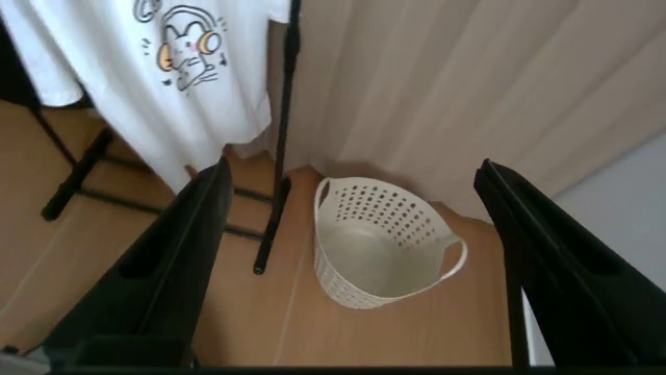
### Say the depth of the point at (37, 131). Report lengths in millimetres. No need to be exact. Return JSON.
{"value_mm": 1249}

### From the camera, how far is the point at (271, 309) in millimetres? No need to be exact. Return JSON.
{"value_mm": 1094}

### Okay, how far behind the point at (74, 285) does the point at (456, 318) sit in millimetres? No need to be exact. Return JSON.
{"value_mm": 179}

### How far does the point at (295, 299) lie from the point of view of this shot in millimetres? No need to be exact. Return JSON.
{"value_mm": 1126}

